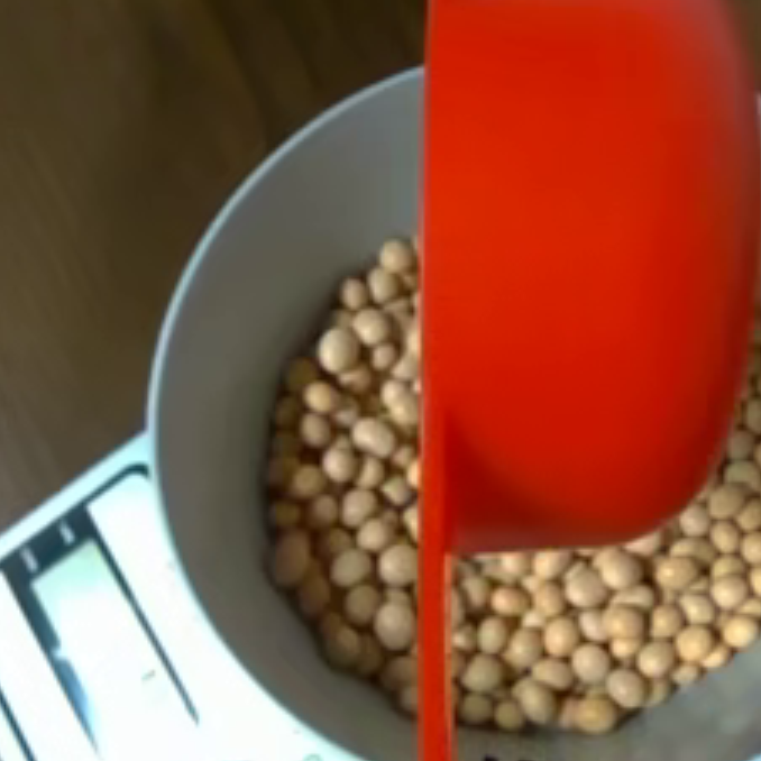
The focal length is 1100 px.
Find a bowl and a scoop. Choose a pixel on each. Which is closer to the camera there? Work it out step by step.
Bowl: pixel (328, 196), depth ~ 18.7 cm
Scoop: pixel (590, 112), depth ~ 8.9 cm
Compare the depths: 8.9 < 18.7
Closer: scoop
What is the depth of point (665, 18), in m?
0.094
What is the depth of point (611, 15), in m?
0.093
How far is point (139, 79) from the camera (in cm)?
28.4
